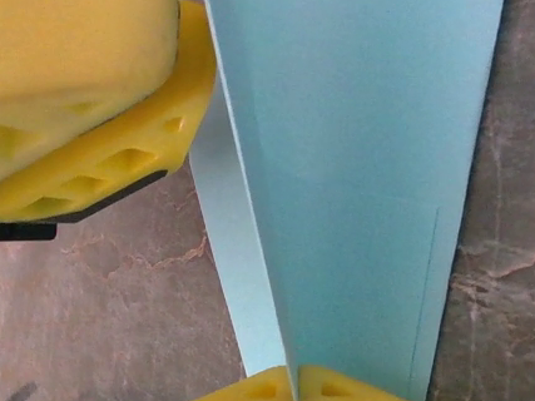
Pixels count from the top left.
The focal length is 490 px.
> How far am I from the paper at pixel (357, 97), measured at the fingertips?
roughly 2.2 inches
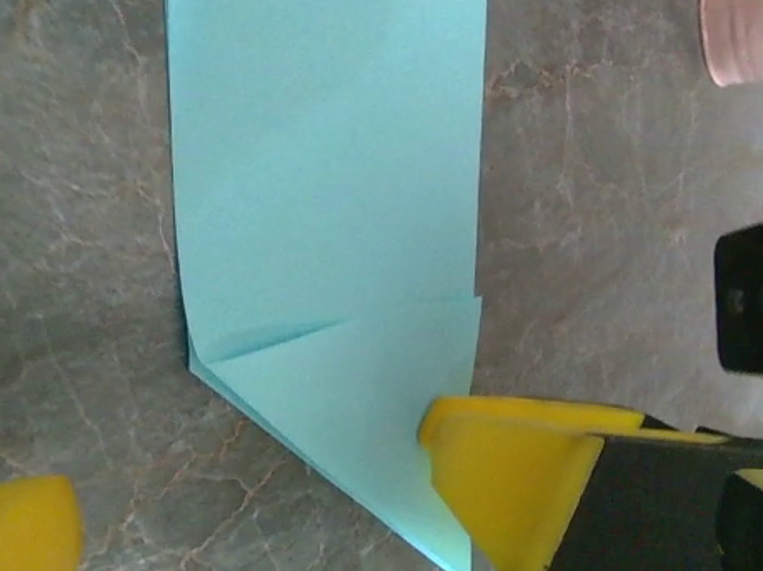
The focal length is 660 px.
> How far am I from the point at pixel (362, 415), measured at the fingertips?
roughly 2.8 inches
